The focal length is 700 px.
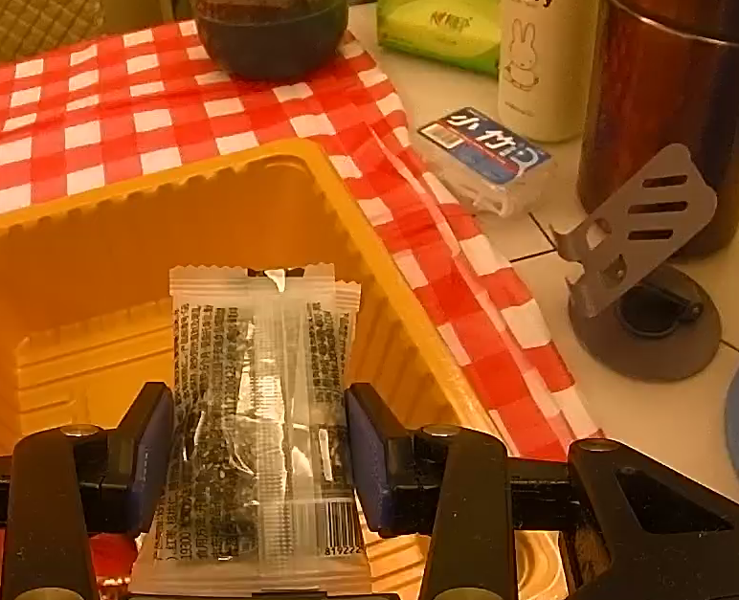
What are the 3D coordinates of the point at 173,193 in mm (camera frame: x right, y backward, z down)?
(-100, -355, -54)

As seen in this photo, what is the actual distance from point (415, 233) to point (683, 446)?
0.19m

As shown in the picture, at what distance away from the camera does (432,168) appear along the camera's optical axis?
17.25 inches

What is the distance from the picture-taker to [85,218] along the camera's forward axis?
1.122 feet

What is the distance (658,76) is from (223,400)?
299 mm

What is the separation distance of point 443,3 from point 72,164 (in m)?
0.32

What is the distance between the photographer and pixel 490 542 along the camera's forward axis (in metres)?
0.07

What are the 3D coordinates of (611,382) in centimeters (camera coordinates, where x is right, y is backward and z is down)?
(12.1, -34.3, 4.2)

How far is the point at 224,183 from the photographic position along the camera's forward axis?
362mm

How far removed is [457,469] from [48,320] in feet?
1.06

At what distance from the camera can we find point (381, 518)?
0.10 meters

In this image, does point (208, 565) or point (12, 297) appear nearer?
point (208, 565)

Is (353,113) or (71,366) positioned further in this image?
(353,113)

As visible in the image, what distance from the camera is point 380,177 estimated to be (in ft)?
1.45

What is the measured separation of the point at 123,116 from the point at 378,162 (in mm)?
211

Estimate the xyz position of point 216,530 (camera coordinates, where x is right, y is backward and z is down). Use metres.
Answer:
(-0.026, -0.124, 0.042)

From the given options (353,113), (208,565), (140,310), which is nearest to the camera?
(208,565)

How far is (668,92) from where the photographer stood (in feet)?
1.11

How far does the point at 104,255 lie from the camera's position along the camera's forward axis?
0.35m

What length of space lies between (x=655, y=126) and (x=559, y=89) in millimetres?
109

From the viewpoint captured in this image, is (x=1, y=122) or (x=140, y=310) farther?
(x=1, y=122)

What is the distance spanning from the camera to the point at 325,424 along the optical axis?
0.449 ft

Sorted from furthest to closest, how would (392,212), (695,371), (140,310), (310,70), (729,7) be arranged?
(310,70), (392,212), (140,310), (695,371), (729,7)
